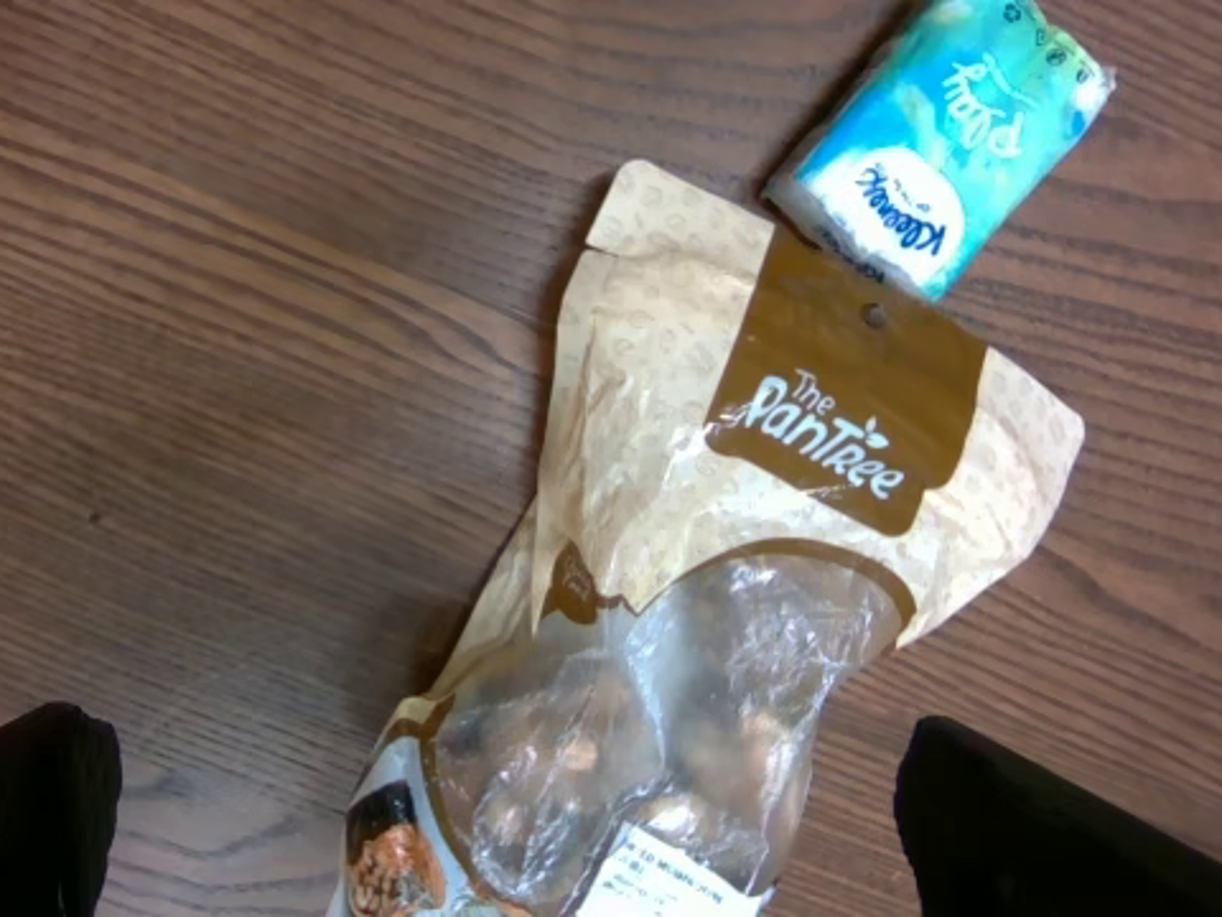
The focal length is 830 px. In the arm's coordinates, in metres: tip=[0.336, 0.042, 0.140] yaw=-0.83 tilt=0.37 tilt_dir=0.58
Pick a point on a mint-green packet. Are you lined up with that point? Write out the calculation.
Mint-green packet: at (973, 105)
Spot straight below the gripper: (463, 532)
Error right in the image ≈ 0.127 m
Error up in the image ≈ 0.115 m
Image right, in the arm's axes = (cos(yaw), sin(yaw)) = (cos(-0.83), sin(-0.83)) = (0.675, -0.738)
Image up, in the arm's axes = (-sin(yaw), cos(yaw)) = (0.738, 0.675)
Move = error right * image right + error up * image up = 0.127 * (0.675, -0.738) + 0.115 * (0.738, 0.675) = (0.171, -0.016) m
Goal = tip + move = (0.336, 0.042) + (0.171, -0.016) = (0.507, 0.026) m
Length of the move = sqrt(0.171^2 + (-0.016)^2) = 0.172 m
Lined up (within 0.02 m)? 0.172 >= 0.02, so no
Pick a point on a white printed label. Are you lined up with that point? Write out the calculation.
White printed label: at (640, 880)
Spot straight below the gripper: (463, 532)
Error right in the image ≈ 0.046 m
Error up in the image ≈ -0.086 m
Image right, in the arm's axes = (cos(yaw), sin(yaw)) = (cos(-0.83), sin(-0.83)) = (0.675, -0.738)
Image up, in the arm's axes = (-sin(yaw), cos(yaw)) = (0.738, 0.675)
Move = error right * image right + error up * image up = 0.046 * (0.675, -0.738) + (-0.086) * (0.738, 0.675) = (-0.032, -0.092) m
Goal = tip + move = (0.336, 0.042) + (-0.032, -0.092) = (0.304, -0.050) m
Length of the move = sqrt((-0.032)^2 + (-0.092)^2) = 0.097 m
Lined up (within 0.02 m)? 0.097 >= 0.02, so no
